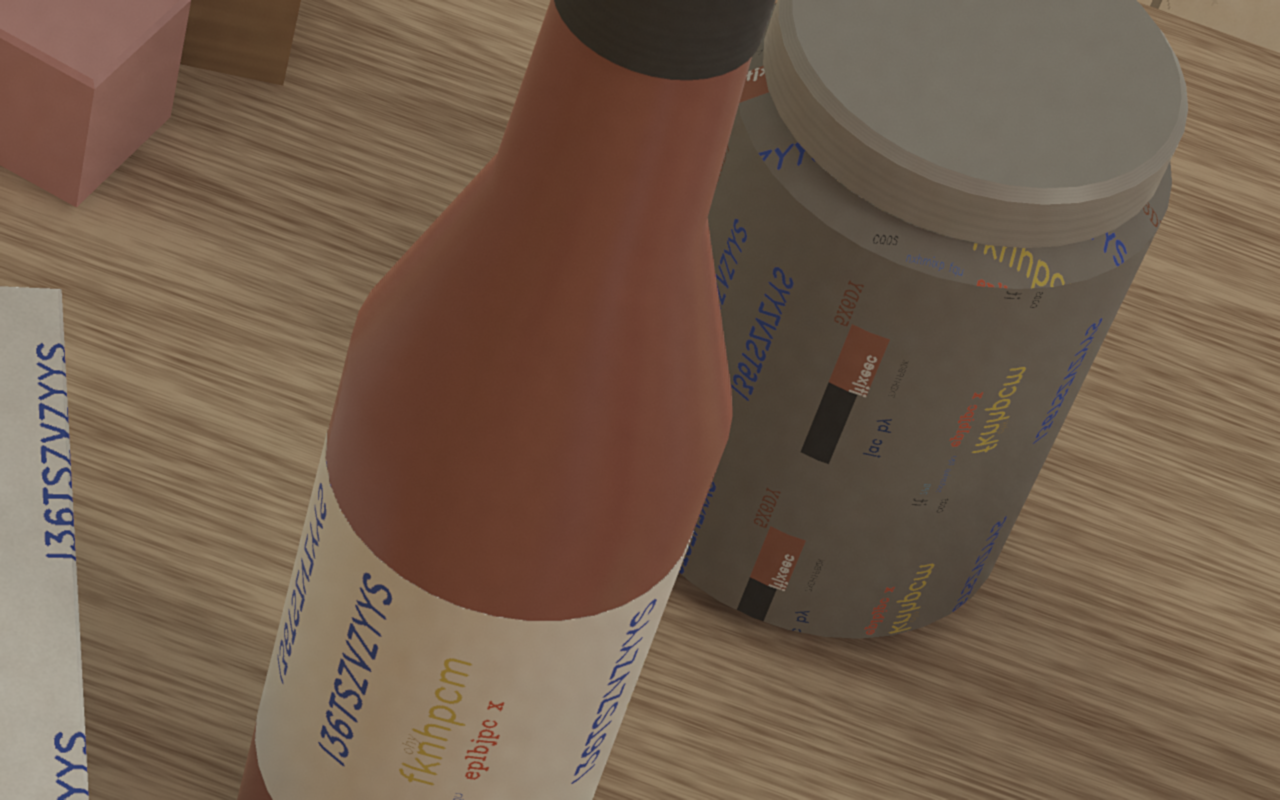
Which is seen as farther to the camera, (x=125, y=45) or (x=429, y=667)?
(x=125, y=45)

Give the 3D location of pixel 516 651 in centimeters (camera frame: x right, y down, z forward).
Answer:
(-1.9, 3.9, 51.3)

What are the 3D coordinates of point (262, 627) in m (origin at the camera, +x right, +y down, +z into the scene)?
(-0.073, 0.044, 0.642)

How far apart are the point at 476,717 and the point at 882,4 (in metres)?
0.16

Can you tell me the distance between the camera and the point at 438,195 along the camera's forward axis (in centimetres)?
73.3

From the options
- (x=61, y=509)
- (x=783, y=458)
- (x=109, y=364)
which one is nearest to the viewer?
(x=61, y=509)

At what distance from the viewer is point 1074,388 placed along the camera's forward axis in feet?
2.09

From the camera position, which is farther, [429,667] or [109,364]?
[109,364]

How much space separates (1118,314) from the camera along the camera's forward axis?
758 millimetres

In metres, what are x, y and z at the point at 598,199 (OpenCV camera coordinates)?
(-0.006, -0.028, 0.463)

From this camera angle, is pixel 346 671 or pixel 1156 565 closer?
pixel 346 671

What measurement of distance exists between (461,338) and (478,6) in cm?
30.7

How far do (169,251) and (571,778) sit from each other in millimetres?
200

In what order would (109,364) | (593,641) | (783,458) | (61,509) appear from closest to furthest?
(593,641) < (61,509) < (783,458) < (109,364)

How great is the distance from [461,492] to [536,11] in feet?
1.02

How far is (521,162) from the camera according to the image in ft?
1.54

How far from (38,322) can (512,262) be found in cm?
15.4

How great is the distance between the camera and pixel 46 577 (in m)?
0.56

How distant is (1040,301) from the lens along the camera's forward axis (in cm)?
59.9

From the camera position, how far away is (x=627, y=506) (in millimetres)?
494

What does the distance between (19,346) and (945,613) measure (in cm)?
19.8

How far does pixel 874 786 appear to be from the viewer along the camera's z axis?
2.133 ft

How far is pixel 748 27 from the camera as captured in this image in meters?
0.45
